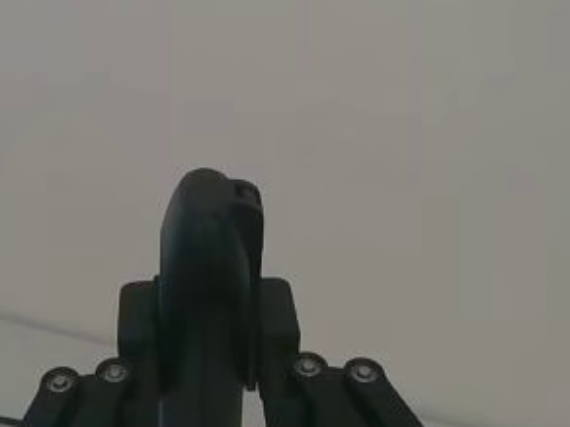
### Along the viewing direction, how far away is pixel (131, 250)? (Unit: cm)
57.9 centimeters

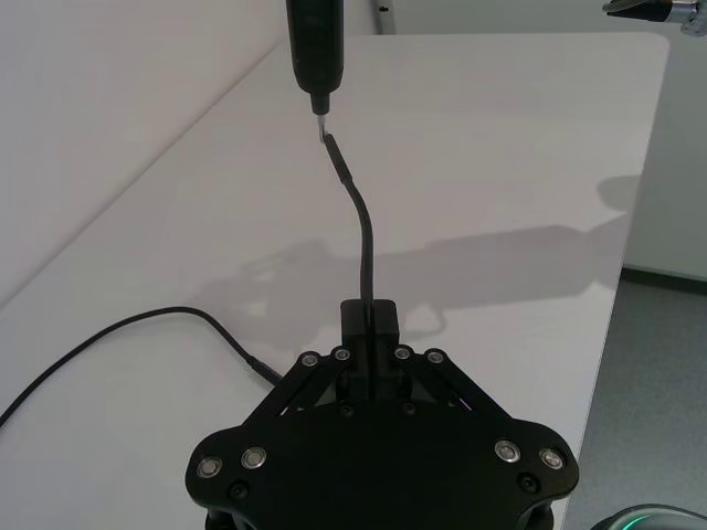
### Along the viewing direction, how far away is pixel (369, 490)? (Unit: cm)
9.0 centimeters

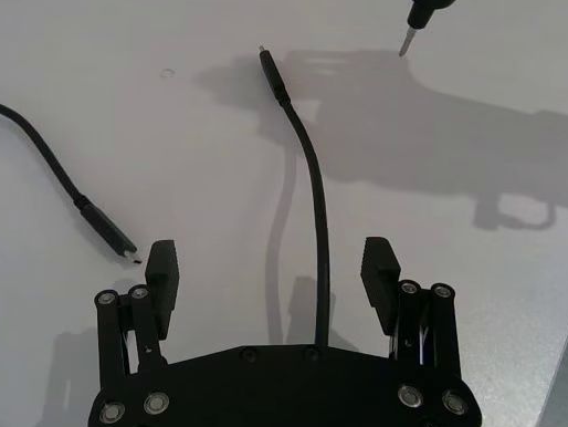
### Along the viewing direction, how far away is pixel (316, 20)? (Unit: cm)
29.4 centimeters

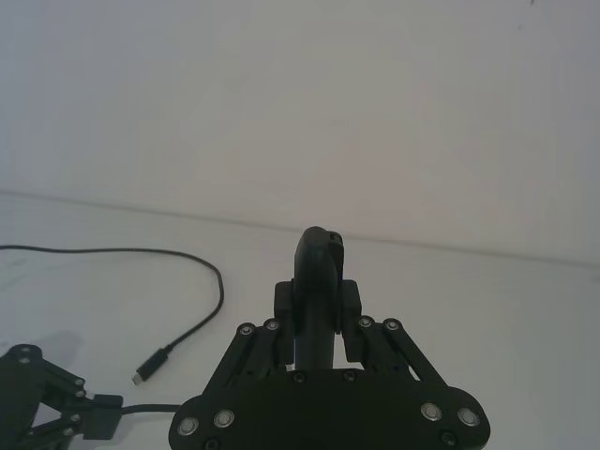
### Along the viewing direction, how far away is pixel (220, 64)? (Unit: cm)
50.0 centimeters

